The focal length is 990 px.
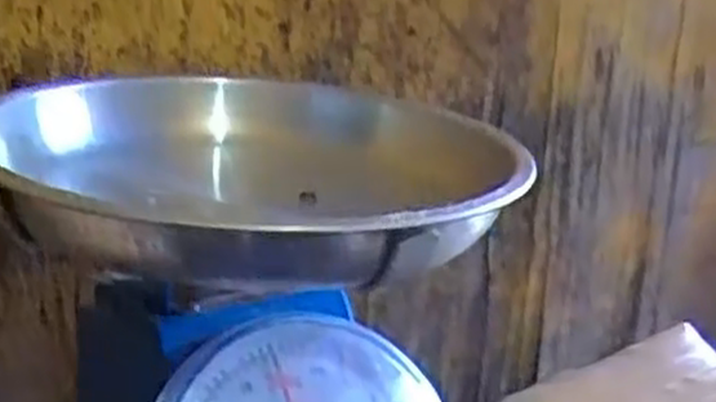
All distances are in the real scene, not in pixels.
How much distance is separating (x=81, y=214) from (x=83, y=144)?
206mm

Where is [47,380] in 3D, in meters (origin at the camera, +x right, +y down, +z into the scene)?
(-0.239, 0.138, 0.738)

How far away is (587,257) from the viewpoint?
1053mm

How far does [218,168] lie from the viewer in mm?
691

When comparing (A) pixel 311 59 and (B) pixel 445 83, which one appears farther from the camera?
(B) pixel 445 83

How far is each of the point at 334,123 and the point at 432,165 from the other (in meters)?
0.087

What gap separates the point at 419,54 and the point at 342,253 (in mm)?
401

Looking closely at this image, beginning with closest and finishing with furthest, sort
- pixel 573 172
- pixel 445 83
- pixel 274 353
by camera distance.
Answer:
pixel 274 353
pixel 445 83
pixel 573 172

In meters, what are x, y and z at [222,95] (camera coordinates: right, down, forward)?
(-0.097, -0.074, 0.703)

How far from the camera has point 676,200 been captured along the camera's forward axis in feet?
3.592

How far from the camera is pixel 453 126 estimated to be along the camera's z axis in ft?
2.292

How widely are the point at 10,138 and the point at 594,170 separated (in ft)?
2.008

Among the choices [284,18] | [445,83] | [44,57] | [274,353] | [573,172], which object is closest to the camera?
[274,353]

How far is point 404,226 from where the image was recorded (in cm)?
44.2

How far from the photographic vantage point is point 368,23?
30.22 inches

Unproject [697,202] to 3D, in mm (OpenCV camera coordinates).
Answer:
(376, 3, 1121)

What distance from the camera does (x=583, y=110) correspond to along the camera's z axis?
37.58 inches

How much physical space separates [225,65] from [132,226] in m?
0.358

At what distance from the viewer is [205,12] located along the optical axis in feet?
2.332

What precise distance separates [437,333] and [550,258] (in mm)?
143

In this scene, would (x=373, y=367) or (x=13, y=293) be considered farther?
(x=13, y=293)

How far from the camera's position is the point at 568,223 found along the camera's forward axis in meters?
1.018

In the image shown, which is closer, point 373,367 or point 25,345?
point 373,367
